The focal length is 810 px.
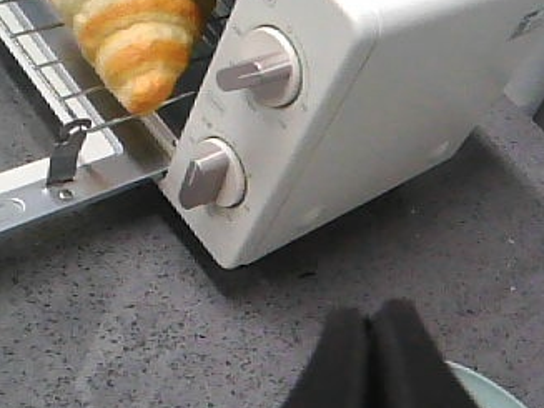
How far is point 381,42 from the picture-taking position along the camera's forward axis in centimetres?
32.7

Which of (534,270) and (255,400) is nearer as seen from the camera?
(255,400)

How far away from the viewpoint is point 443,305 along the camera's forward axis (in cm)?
52.4

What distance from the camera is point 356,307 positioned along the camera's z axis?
1.634 ft

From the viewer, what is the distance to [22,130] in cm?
48.1

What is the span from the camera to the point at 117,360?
1.396 ft

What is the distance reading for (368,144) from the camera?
16.44 inches

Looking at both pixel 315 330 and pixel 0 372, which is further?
pixel 315 330

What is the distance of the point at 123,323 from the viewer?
43.9 centimetres

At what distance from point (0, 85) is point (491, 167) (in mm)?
357

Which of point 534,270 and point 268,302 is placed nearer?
point 268,302

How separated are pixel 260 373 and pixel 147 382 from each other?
6.0cm

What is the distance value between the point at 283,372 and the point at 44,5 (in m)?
0.251

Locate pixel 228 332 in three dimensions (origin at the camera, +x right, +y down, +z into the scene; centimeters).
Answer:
(-2.3, 6.9, 45.6)

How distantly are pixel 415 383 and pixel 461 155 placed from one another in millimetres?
556

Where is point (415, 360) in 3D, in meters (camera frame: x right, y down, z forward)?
(0.016, 0.018, 0.094)

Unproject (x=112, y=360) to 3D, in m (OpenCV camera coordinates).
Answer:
(-0.077, 0.076, 0.425)

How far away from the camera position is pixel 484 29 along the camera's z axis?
39.4 centimetres

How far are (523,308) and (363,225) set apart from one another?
0.125 metres

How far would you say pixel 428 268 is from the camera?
0.539 m

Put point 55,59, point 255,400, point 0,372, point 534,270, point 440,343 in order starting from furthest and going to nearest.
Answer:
point 534,270 → point 440,343 → point 55,59 → point 255,400 → point 0,372

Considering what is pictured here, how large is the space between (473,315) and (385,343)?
44.9cm

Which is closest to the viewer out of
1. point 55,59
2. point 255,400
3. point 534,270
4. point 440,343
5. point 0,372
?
point 0,372
